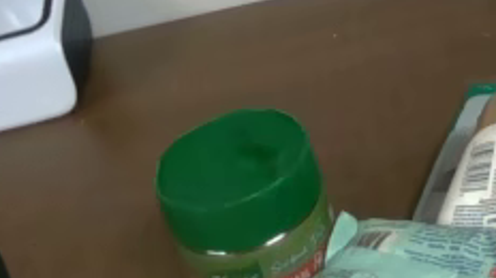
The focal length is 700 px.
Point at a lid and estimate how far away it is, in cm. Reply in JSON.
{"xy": [238, 180], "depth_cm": 27.0}
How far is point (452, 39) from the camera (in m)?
0.503
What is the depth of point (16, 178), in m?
0.465
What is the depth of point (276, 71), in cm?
51.9
